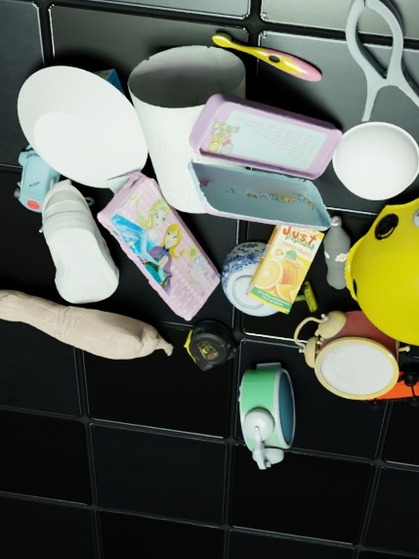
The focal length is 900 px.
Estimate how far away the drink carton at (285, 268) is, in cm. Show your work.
Edges: (301, 227), (266, 304)
True size ≈ 11.3 cm
Apparent size = √((301 − 266)² + (304 − 227)²) = 85 px
Depth = focal length × true size ÷ apparent size = 900 × 11.3 ÷ 85 = 119.6 cm
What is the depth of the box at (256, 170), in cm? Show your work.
Edges: (189, 137), (331, 159)
True size ≈ 16.6 cm
Apparent size = √((331 − 189)² + (159 − 137)²) = 144 px
Depth = focal length × true size ÷ apparent size = 900 × 16.6 ÷ 144 = 103.8 cm
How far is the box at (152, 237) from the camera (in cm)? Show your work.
Edges: (117, 190), (206, 301)
True size ≈ 18.9 cm
Apparent size = √((206 − 117)² + (301 − 190)²) = 142 px
Depth = focal length × true size ÷ apparent size = 900 × 18.9 ÷ 142 = 119.8 cm
